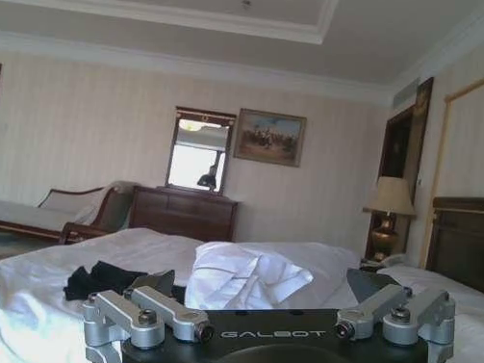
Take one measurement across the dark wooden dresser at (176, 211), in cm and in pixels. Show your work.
Actual span: about 107.4 cm
Edges: (133, 204), (233, 222)
Span in pixels = sqrt((233 - 133)^2 + (222 - 204)^2) = 102 px
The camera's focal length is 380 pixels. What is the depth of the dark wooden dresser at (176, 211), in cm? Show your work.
Depth = focal length * actual span / span in pixels = 380 * 107.4 / 102 = 400.1 cm
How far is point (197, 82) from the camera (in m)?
4.414
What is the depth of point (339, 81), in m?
4.341
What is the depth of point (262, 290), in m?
1.003
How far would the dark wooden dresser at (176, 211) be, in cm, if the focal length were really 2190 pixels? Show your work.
Depth = focal length * actual span / span in pixels = 2190 * 107.4 / 102 = 2305.9 cm
